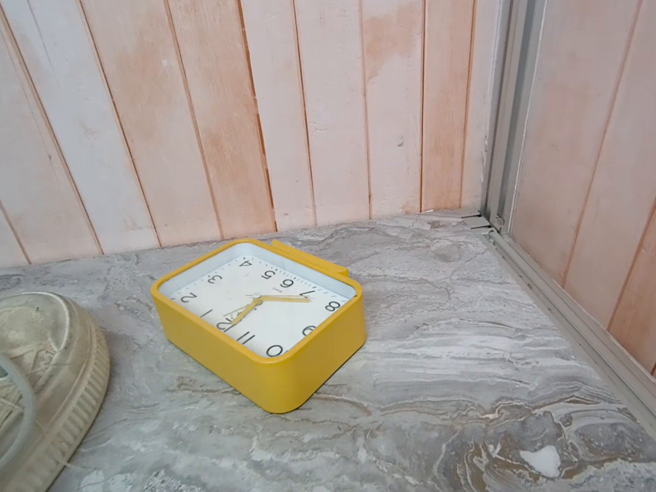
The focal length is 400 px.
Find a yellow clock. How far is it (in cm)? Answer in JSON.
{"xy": [262, 308], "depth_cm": 29.1}
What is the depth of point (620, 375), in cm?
29.3
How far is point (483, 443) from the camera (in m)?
0.240
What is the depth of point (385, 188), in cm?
48.8
